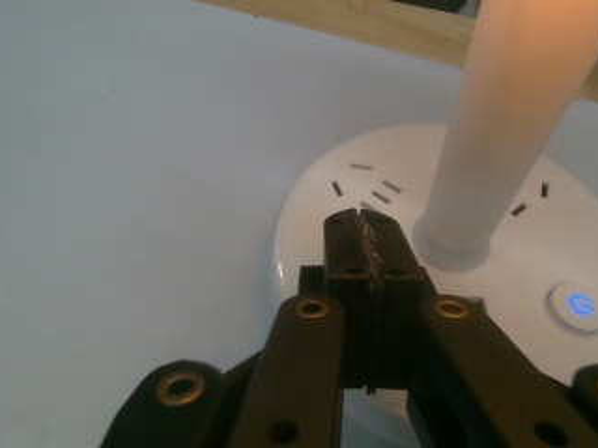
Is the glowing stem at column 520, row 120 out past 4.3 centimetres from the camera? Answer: yes
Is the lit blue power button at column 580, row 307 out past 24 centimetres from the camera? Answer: no
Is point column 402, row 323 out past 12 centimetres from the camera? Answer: no
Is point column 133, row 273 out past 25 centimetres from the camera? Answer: no
